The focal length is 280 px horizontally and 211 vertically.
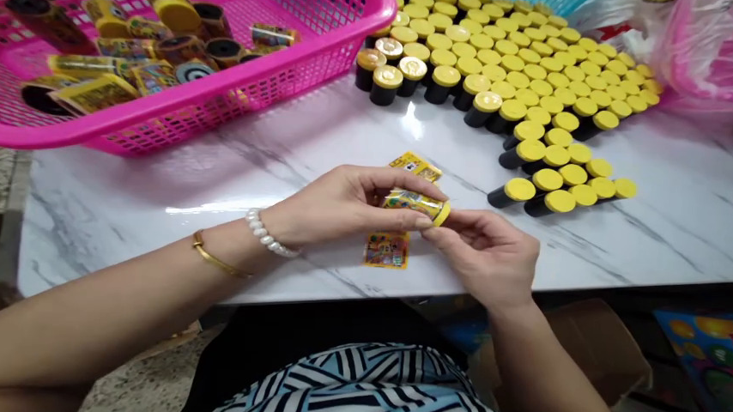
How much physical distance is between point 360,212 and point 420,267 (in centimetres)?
12.3

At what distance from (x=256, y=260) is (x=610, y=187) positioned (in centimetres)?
37.3

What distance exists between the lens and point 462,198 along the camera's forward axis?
1.025 feet

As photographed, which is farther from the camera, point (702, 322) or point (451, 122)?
point (702, 322)

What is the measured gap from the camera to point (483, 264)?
0.211 m

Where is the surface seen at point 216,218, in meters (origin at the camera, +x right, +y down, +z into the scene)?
(-0.138, 0.017, 0.274)

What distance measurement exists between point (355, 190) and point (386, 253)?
107 mm

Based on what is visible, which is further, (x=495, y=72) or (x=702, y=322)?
(x=702, y=322)

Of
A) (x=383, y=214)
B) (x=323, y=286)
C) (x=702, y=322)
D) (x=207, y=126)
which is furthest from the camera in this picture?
(x=702, y=322)

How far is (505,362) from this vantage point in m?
0.252

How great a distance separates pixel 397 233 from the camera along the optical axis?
283 mm

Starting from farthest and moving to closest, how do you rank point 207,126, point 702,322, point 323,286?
point 702,322, point 207,126, point 323,286

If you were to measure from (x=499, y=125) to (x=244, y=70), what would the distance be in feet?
0.918

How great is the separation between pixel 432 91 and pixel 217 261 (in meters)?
0.330

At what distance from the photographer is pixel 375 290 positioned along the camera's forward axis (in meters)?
0.263

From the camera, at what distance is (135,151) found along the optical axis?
0.891ft

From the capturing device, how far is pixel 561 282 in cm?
28.8

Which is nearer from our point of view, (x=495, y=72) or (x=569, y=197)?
(x=569, y=197)

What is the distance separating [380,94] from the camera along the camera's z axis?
1.091ft

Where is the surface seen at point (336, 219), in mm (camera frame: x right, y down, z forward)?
(-20, 13, 193)

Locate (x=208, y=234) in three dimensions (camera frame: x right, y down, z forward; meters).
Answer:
(-0.110, 0.027, 0.206)

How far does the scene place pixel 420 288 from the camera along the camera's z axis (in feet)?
0.871

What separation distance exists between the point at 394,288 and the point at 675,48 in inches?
20.70
